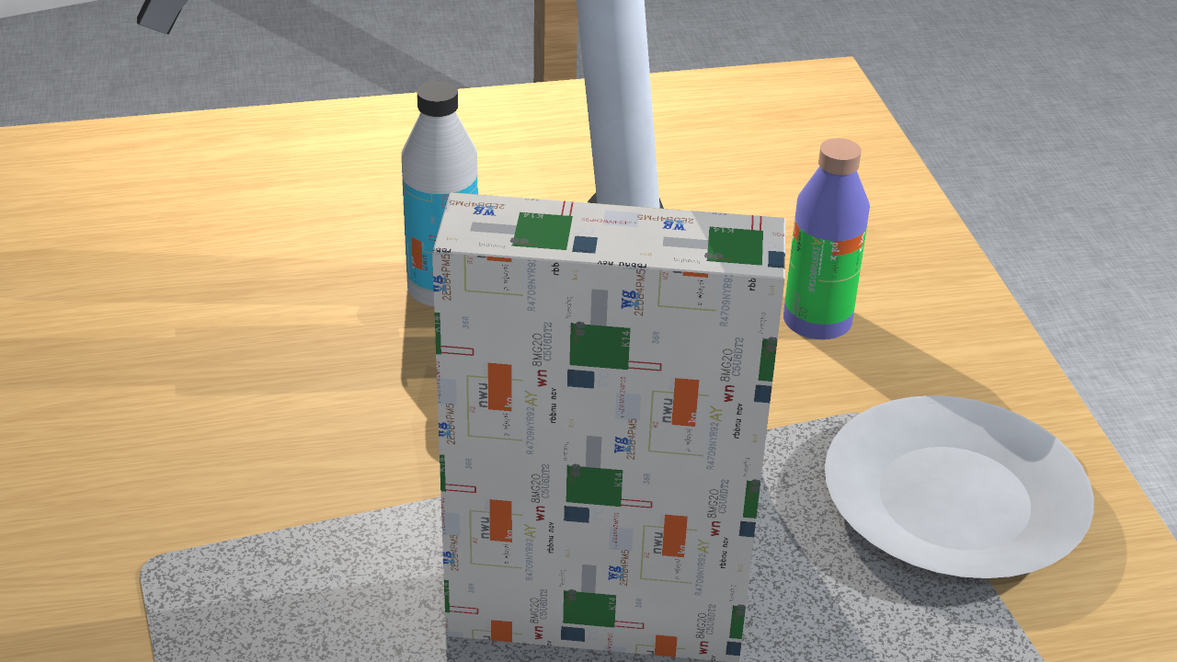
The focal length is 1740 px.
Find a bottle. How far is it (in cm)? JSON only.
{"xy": [828, 245], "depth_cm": 129.4}
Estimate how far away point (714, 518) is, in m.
1.011
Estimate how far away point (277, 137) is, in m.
1.559
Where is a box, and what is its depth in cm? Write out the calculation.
Location: (602, 420)
Opposite edges: (438, 415), (765, 440)
Span in pixels = sqrt((765 - 438)^2 + (440 - 415)^2) = 328 px
Physical span ≈ 18.4 cm
Distance = focal length * physical span / span in pixels = 1740 * 18.4 / 328 = 97.6 cm
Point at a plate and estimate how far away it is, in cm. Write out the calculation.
Location: (959, 486)
Opposite edges: (827, 451), (1090, 522)
Span in pixels = sqrt((1090 - 827)^2 + (522 - 451)^2) = 272 px
Physical span ≈ 18.2 cm
Distance = focal length * physical span / span in pixels = 1740 * 18.2 / 272 = 116.4 cm
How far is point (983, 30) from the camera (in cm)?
319.0
